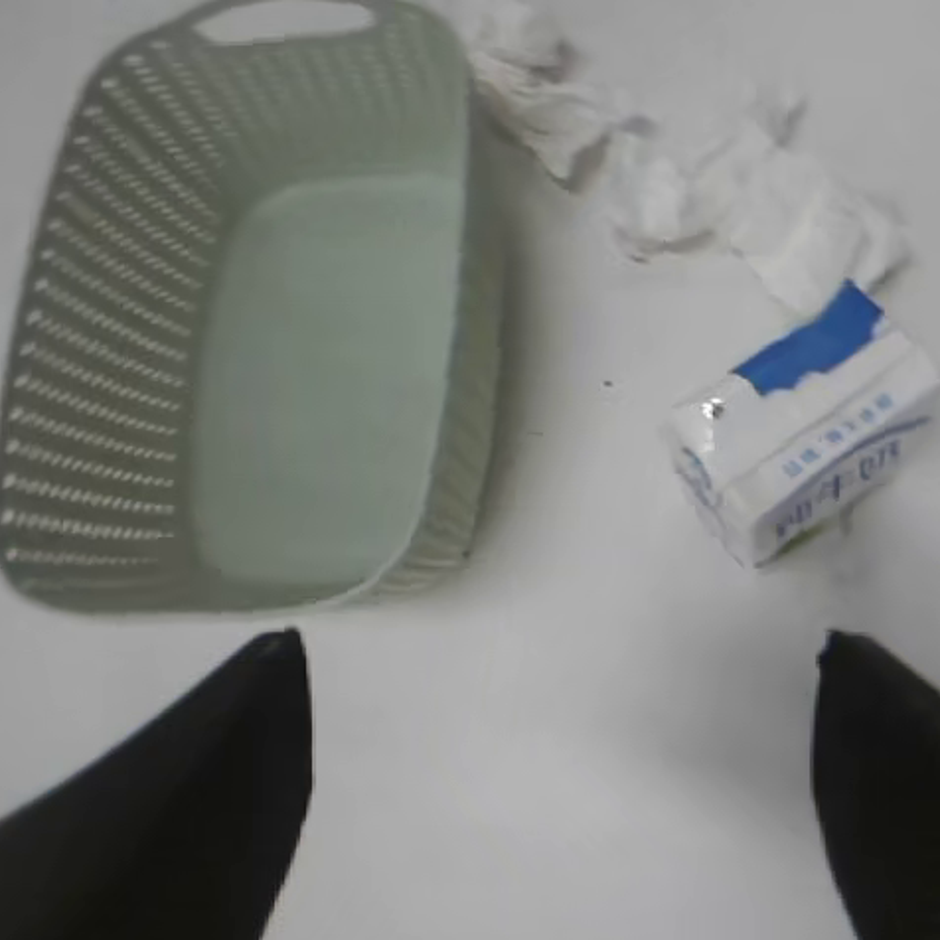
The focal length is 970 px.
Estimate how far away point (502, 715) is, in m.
0.35
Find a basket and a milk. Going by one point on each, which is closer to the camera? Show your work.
Basket: at (239, 314), depth ≈ 41.6 cm
Milk: at (808, 445), depth ≈ 25.1 cm
Comparison: 25.1 < 41.6
Closer to the camera: milk
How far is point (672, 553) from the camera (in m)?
0.35
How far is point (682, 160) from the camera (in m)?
0.38
